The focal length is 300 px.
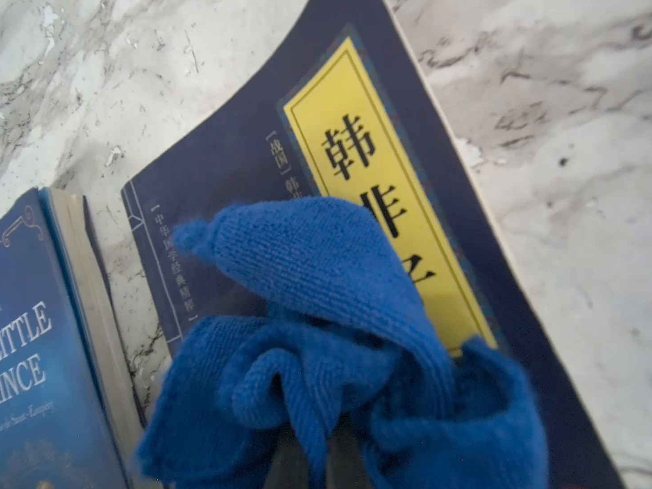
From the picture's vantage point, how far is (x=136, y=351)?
137 mm

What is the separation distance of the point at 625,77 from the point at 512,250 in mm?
54

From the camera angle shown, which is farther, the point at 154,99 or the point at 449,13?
the point at 154,99

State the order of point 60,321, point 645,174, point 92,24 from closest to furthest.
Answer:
point 645,174
point 60,321
point 92,24

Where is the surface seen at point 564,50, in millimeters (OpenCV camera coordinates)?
(72, -55, 96)

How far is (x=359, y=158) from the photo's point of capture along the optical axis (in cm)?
10.1

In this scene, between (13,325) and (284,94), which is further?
(13,325)

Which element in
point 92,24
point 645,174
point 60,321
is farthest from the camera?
point 92,24

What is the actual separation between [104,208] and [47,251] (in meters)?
0.03

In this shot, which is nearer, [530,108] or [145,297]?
[530,108]

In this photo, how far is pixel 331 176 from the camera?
104 millimetres

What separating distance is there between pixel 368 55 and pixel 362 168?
3.3cm

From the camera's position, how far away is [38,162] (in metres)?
0.16

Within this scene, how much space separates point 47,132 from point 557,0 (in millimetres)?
233

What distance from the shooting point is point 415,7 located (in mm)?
108

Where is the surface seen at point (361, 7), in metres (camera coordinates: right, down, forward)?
(0.011, -0.071, 0.099)

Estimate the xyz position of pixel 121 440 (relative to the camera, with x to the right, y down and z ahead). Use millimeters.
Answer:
(-87, 78, 121)

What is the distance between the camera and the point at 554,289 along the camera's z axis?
95mm

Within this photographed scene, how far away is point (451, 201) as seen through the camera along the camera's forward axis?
0.303 feet

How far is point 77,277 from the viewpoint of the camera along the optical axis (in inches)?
5.06

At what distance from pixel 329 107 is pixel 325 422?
0.09m

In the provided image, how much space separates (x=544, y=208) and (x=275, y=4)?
4.78 inches

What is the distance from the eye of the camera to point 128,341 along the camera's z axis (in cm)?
13.9
